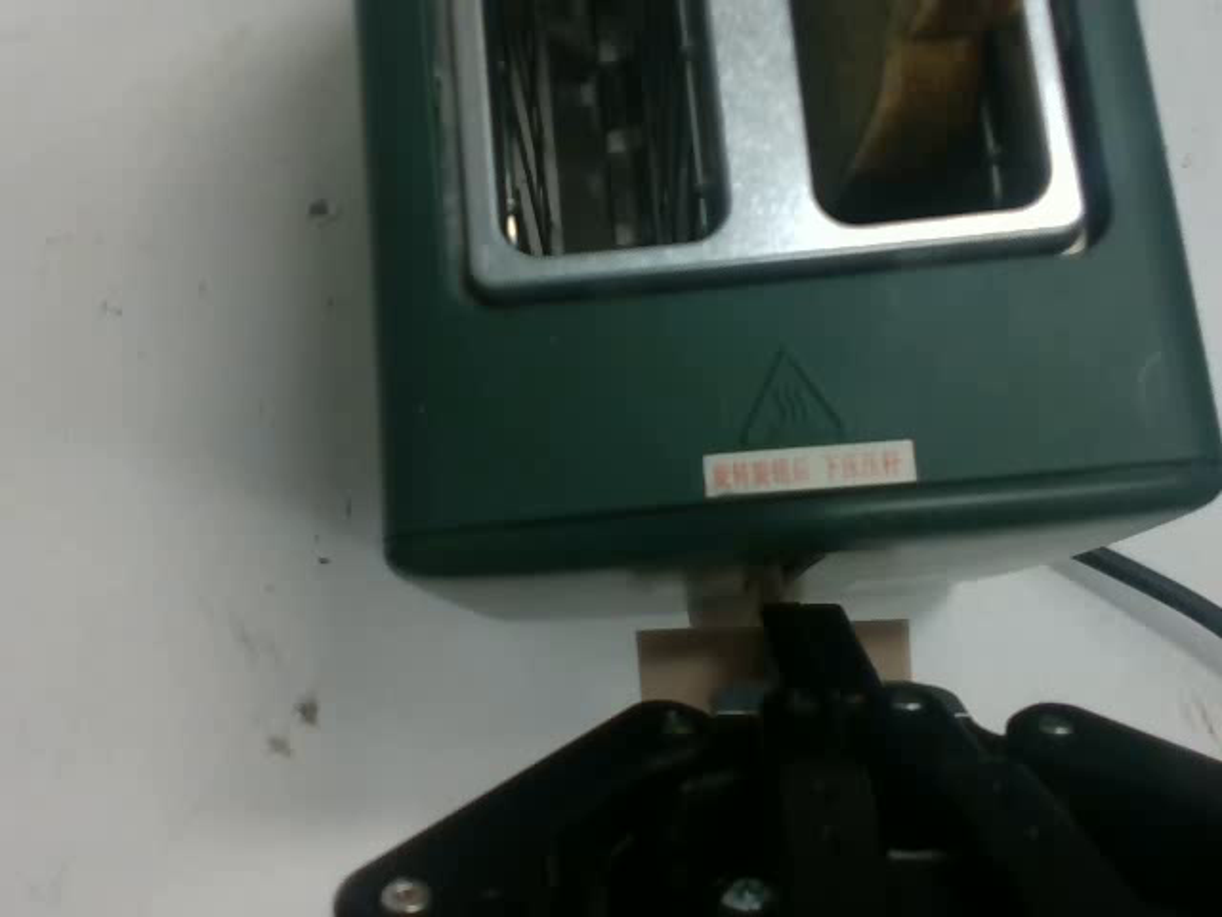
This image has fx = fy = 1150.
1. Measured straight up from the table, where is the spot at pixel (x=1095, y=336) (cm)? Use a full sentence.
The spot at pixel (x=1095, y=336) is 15.8 cm above the table.
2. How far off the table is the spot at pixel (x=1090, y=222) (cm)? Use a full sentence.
Relative to the table, the height of the spot at pixel (x=1090, y=222) is 15.6 cm.
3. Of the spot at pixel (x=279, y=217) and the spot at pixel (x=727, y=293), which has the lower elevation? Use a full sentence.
The one that's lower is the spot at pixel (x=279, y=217).
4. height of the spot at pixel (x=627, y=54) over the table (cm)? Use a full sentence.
Measured up from the table, the spot at pixel (x=627, y=54) is at 7.1 cm.
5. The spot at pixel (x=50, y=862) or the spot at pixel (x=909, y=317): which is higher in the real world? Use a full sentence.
Of the spot at pixel (x=50, y=862) and the spot at pixel (x=909, y=317), the spot at pixel (x=909, y=317) is higher.
